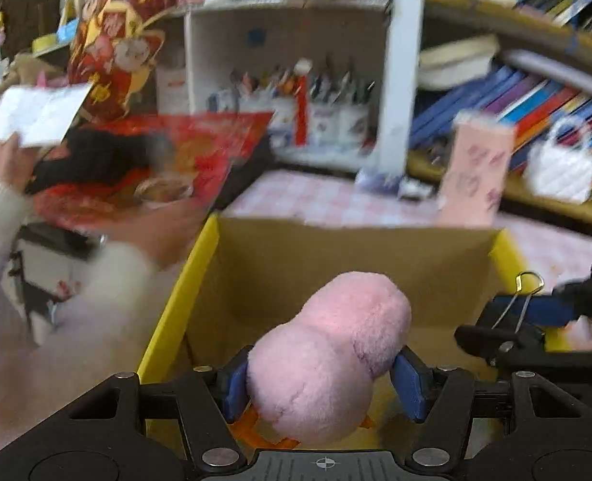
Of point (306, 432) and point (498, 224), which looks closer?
point (306, 432)

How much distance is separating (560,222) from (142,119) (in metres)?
0.83

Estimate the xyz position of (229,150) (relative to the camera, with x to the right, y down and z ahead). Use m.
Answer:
(-0.107, -0.143, 0.554)

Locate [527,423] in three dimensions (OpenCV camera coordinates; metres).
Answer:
(0.050, 0.039, 0.058)

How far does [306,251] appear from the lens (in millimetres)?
286

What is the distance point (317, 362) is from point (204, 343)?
0.16 m

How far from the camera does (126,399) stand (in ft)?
0.25

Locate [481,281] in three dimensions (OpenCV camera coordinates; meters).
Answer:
(0.163, 0.035, 0.284)

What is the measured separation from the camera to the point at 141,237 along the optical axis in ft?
1.31

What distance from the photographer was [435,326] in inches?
12.68

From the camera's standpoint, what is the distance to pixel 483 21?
0.44 m

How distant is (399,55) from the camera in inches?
17.97

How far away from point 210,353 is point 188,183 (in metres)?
0.30

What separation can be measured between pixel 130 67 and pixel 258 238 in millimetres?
556

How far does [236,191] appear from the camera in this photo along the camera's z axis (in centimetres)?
53.6

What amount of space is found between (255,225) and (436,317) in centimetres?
18.7

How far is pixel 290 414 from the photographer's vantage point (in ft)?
0.33

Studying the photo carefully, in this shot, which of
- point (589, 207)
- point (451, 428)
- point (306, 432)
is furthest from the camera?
point (589, 207)

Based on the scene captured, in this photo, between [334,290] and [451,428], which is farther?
[334,290]

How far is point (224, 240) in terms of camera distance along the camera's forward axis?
0.28 metres

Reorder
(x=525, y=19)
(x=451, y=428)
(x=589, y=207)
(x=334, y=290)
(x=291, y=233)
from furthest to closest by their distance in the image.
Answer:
(x=589, y=207) > (x=525, y=19) > (x=291, y=233) > (x=334, y=290) > (x=451, y=428)

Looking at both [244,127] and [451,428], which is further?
[244,127]

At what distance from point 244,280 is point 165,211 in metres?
0.20
